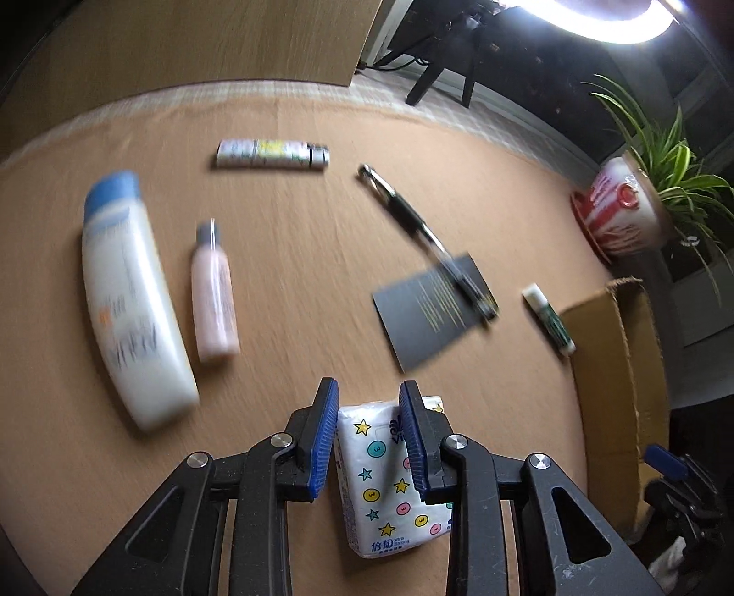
(1) Work out how far the patterned lighter @ (273, 154) is from the camera's viewpoint. I need it in centimetres. No need to be exact.
Solution: Around 16 cm.
(2) The brown cloth @ (298, 257) is how far from the tissue pack @ (390, 477) (centimetres)? No need to be exact.
Solution: Around 13 cm.
(3) Work out which of the brown cloth @ (298, 257) and the tissue pack @ (390, 477) is closer to the camera.
Solution: The tissue pack.
(4) What's the depth of point (570, 121) in this frame (centimetres)? No need to be exact.
Solution: Around 47 cm.
(5) Distance from camera to point (152, 196) minus distance to point (440, 447): what is it (centimetres)? No need to be exact.
Solution: Around 5 cm.
(6) Depth of point (230, 397) minus depth of the big white bottle @ (131, 303) (centimetres)? No need to be exact.
Solution: Around 3 cm.
(7) Depth comparison between point (489, 534) and point (129, 296): which is farther?
Solution: Point (129, 296).
